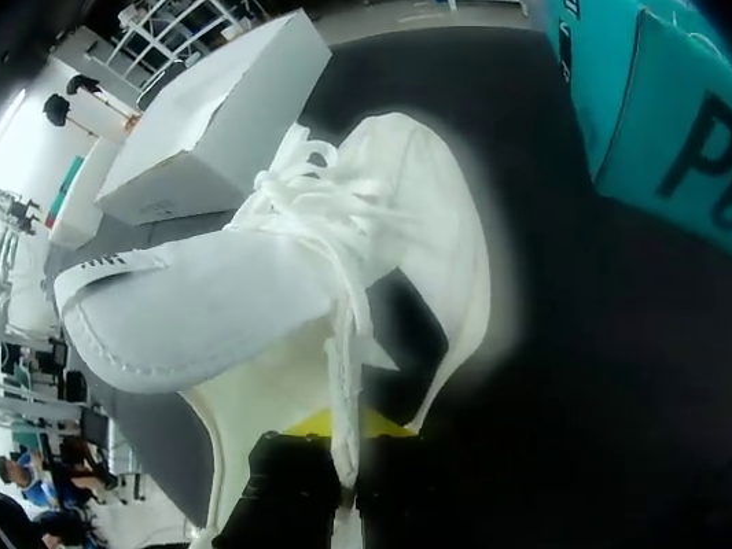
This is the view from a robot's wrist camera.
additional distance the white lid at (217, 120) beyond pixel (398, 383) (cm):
2.8
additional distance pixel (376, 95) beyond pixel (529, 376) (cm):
12.7
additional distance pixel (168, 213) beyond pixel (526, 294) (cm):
16.3
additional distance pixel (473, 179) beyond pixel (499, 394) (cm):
5.3
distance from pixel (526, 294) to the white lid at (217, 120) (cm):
27.9
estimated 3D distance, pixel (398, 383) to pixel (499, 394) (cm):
6.6
